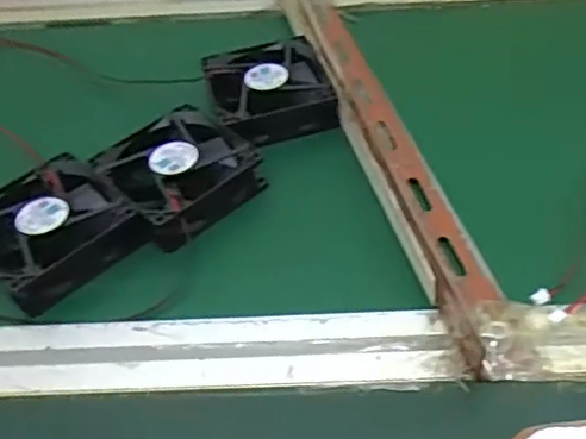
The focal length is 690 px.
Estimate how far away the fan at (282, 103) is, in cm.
47.9
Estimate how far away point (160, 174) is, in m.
0.418
